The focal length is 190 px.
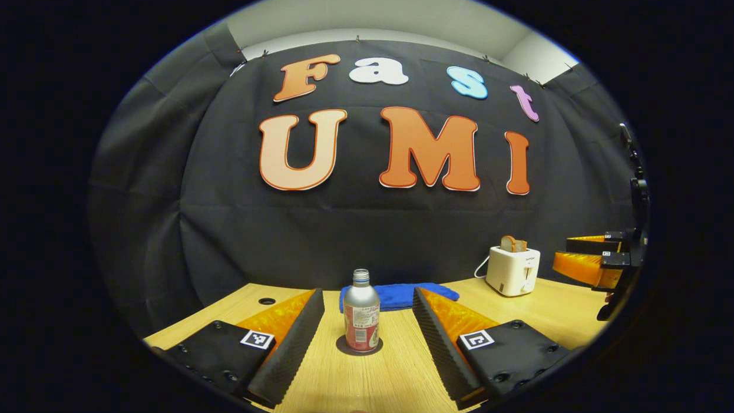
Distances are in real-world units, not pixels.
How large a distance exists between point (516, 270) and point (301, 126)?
2.946ft

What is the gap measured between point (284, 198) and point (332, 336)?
49.4 centimetres

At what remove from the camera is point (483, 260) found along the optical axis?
62.4 cm

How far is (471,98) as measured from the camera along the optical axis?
614mm

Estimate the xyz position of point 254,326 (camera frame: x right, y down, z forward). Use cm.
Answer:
(-6.6, 7.9, 7.4)

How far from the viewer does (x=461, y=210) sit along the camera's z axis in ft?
1.987

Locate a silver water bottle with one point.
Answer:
(361, 311)

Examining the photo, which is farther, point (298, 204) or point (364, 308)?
point (298, 204)

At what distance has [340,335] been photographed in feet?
1.084

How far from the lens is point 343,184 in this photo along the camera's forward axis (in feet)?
1.970

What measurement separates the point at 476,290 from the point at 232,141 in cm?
111.5

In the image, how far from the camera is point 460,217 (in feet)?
1.993

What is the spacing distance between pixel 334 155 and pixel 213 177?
1.642 feet

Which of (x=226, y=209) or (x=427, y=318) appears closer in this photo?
(x=427, y=318)

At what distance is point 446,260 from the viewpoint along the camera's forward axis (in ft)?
2.030

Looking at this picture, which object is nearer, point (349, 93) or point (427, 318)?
point (427, 318)

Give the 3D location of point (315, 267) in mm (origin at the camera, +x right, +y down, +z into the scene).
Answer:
(-177, 239, 600)

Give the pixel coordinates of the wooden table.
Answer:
(371, 385)

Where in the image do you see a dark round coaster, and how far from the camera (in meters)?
[371, 350], 0.260 meters

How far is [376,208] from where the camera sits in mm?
602
